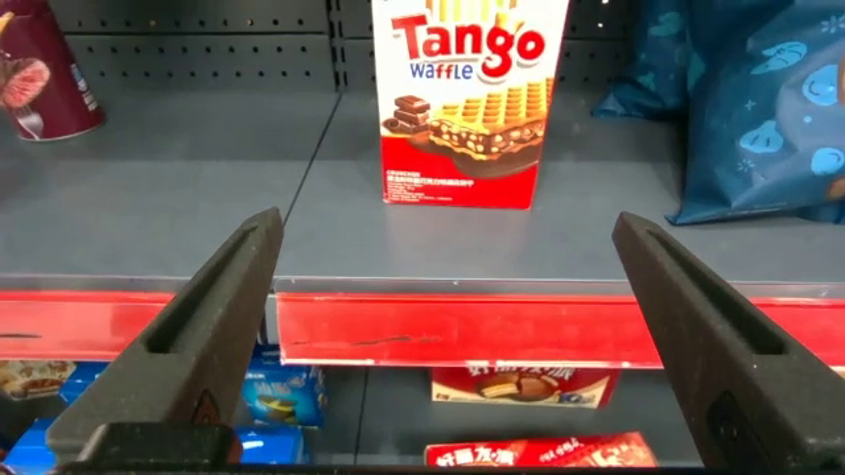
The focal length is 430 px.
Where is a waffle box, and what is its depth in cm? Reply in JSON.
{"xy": [465, 98], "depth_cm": 24.2}
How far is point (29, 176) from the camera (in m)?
0.326
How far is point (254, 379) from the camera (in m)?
0.570
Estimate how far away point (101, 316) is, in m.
0.238
